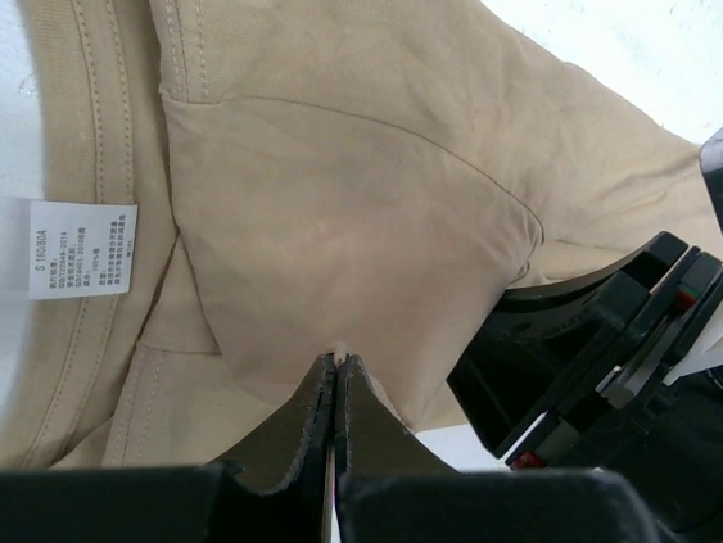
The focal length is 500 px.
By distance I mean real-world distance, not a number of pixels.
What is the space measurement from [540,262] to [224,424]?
0.685 ft

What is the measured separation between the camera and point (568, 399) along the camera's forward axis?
170mm

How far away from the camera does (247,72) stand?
6.74 inches

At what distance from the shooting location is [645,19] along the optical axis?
30.9 cm

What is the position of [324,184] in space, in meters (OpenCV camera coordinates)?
(-0.015, -0.035, 0.205)

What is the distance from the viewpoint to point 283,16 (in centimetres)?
17.2

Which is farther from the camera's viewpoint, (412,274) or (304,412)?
(412,274)

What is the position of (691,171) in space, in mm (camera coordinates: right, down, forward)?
(261, -79, 388)

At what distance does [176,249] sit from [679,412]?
175 mm

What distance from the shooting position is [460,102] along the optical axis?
0.226 m

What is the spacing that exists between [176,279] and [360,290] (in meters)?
0.077

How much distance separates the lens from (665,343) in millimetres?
143

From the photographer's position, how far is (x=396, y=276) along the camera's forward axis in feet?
0.746

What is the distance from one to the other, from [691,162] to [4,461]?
459mm

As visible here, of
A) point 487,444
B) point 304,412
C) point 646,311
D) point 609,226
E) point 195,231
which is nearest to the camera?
point 304,412

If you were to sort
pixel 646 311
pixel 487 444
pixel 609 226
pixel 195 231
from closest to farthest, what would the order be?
pixel 646 311, pixel 195 231, pixel 487 444, pixel 609 226

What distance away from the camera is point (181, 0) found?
0.492ft

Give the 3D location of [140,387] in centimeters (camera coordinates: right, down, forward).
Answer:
(-7.9, 4.1, 17.9)

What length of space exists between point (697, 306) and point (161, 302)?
17.6 cm

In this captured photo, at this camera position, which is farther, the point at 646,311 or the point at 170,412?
the point at 170,412

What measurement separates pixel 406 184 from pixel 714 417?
14.3 centimetres

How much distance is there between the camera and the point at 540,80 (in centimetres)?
25.1

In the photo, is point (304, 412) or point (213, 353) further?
point (213, 353)
